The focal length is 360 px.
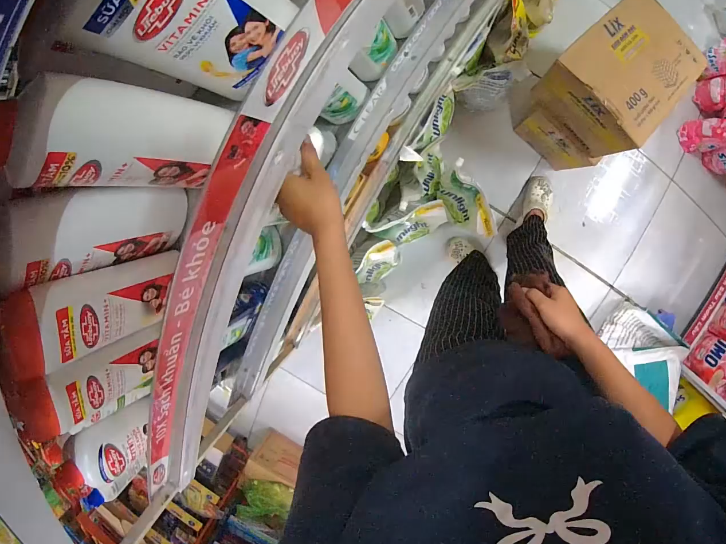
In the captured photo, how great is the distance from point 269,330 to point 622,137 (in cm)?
82.7

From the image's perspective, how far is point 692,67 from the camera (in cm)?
43.1

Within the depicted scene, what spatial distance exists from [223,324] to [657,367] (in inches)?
49.61

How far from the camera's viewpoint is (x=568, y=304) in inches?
16.20

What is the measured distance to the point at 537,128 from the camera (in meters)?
0.86

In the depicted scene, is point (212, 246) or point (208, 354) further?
point (208, 354)

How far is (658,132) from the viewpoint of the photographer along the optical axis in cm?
93.7

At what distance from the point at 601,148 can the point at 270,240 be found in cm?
75.7

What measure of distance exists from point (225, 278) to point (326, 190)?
141 mm

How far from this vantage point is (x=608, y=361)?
0.35 metres

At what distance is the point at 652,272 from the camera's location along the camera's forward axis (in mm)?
1030

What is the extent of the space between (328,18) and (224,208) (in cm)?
18.8

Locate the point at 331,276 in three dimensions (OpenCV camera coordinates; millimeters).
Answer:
(-32, 5, 360)

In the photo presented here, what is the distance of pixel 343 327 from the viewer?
0.35 m

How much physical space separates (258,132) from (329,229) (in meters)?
0.13

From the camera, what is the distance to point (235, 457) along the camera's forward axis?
142.5cm

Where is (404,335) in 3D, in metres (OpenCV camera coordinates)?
(0.146, 0.226, 1.252)

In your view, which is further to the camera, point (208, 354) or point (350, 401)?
point (208, 354)

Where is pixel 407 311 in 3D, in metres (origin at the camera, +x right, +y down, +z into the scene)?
(0.158, 0.140, 1.257)

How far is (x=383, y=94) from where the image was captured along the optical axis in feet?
1.72
